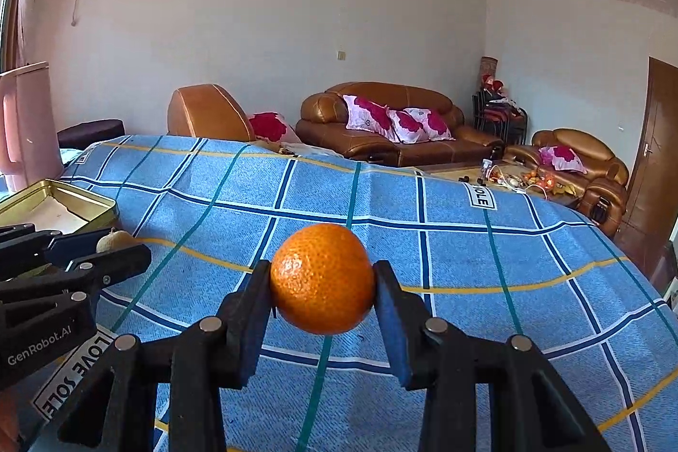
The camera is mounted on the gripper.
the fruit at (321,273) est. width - 0.037 m.
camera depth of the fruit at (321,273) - 0.098 m.
